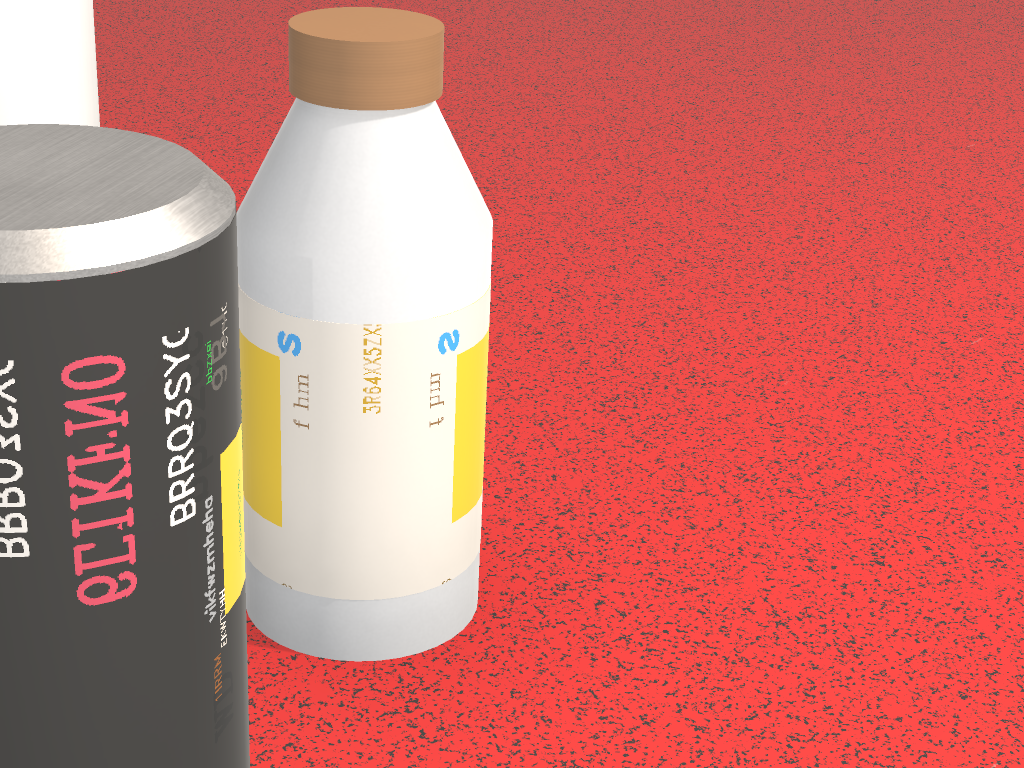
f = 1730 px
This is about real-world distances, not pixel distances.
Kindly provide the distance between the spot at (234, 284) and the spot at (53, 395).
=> 0.031 m
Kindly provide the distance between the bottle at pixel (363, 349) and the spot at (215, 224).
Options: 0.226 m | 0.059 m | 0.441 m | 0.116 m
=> 0.116 m
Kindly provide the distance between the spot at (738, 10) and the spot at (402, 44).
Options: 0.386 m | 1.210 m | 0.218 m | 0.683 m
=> 0.683 m
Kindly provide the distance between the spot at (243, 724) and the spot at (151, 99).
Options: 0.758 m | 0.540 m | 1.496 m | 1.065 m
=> 0.540 m
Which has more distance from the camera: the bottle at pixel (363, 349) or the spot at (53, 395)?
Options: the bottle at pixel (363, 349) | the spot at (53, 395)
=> the bottle at pixel (363, 349)
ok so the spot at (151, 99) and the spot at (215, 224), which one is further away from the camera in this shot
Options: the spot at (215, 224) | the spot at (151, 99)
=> the spot at (151, 99)
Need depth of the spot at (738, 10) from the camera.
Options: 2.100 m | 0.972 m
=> 0.972 m
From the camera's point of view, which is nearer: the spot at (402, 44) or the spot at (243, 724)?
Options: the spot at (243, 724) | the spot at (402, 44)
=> the spot at (243, 724)
